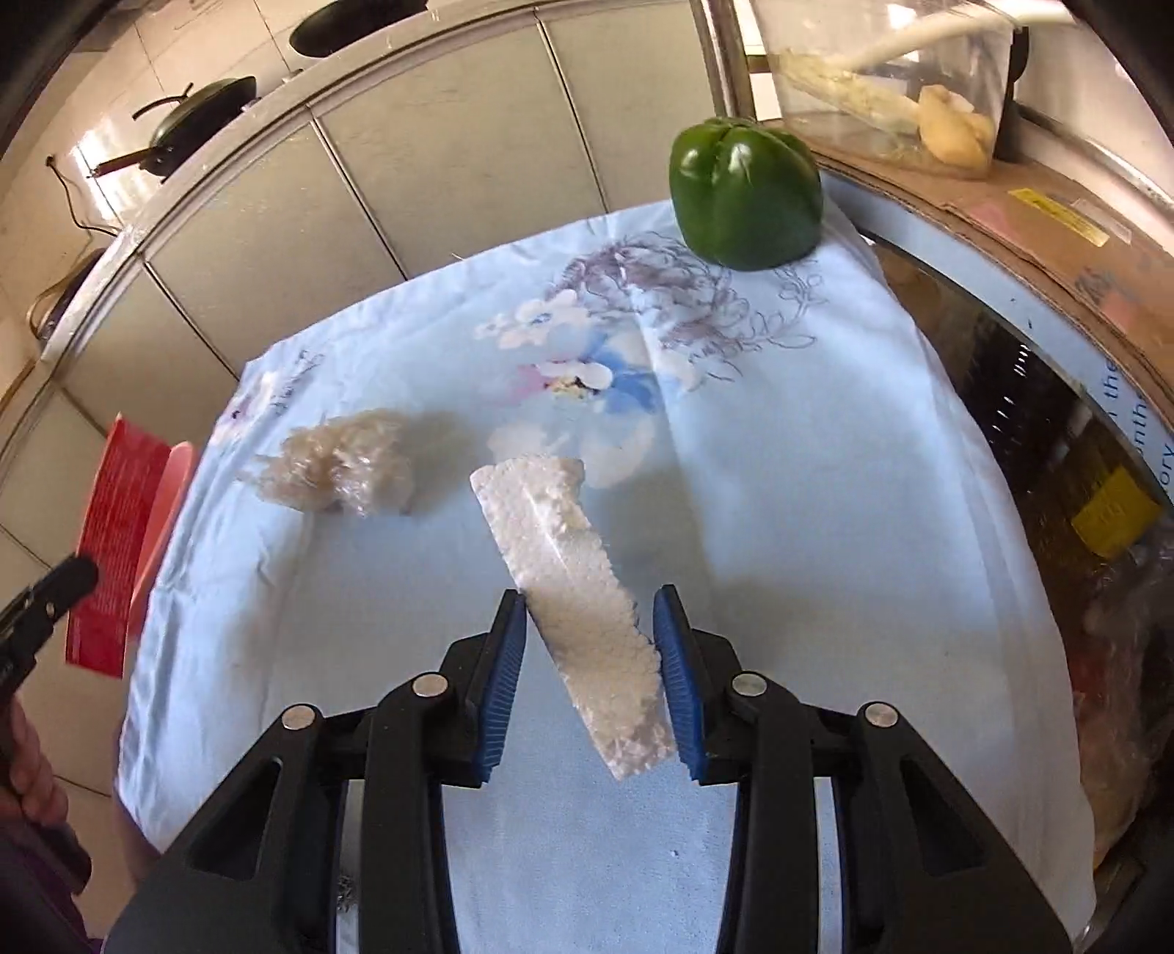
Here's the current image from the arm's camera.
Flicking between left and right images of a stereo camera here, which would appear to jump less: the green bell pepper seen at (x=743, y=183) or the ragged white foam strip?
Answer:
The green bell pepper
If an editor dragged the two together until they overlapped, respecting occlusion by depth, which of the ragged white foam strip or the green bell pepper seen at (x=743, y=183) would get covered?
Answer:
The green bell pepper
